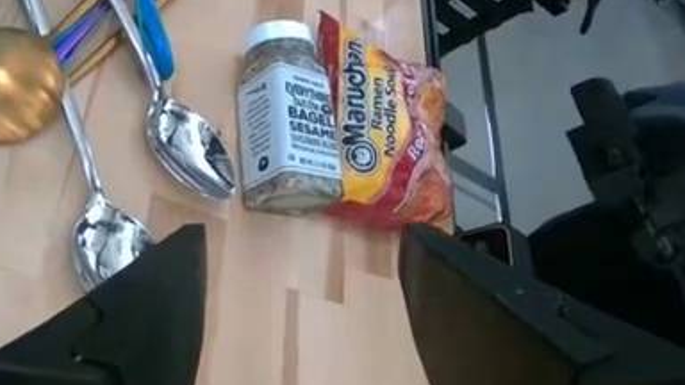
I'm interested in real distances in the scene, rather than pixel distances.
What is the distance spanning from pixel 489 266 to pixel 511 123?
9.083 ft

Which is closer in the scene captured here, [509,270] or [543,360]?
[543,360]

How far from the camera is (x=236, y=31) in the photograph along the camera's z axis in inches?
14.35

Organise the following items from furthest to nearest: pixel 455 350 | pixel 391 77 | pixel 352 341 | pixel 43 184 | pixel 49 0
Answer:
pixel 391 77 > pixel 352 341 > pixel 49 0 > pixel 43 184 > pixel 455 350

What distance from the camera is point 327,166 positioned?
1.052 ft

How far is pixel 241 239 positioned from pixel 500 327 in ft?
0.820

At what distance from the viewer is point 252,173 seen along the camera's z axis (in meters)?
0.318

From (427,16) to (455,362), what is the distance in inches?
19.96

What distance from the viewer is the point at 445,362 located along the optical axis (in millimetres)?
93

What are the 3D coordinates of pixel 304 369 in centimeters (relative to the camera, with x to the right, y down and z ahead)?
(-2.2, 9.5, 31.9)

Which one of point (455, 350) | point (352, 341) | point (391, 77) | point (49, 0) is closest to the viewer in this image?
point (455, 350)

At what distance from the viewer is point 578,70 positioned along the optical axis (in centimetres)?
357.3

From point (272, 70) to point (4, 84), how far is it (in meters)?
0.140

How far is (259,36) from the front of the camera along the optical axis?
333mm

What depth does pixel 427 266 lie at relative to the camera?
3.82 inches

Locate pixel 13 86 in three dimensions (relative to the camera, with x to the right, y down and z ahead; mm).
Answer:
(-146, -47, 236)

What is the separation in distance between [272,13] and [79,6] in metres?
0.148

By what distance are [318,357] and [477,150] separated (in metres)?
2.200

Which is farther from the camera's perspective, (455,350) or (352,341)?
(352,341)

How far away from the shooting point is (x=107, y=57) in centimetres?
28.8

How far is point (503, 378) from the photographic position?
3.03 inches

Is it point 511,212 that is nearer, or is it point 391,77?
point 391,77

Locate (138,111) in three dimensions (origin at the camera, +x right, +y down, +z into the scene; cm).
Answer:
(-10.8, -4.3, 29.2)
